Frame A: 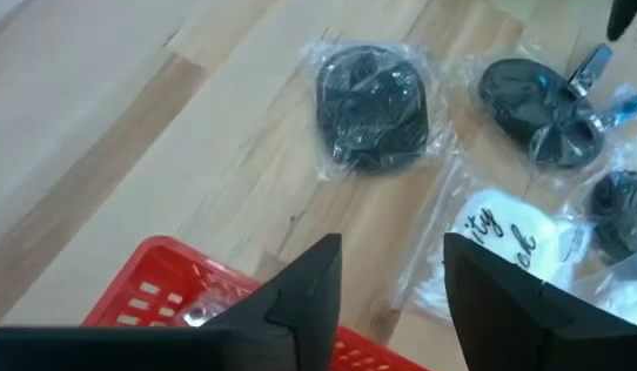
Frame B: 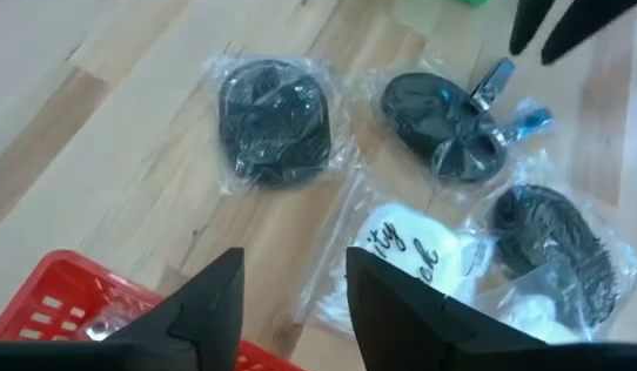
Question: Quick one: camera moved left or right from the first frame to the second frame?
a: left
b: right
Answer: b: right

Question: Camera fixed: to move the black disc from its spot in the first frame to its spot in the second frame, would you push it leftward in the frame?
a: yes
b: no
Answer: a: yes

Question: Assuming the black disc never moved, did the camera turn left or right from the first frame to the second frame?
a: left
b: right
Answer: b: right

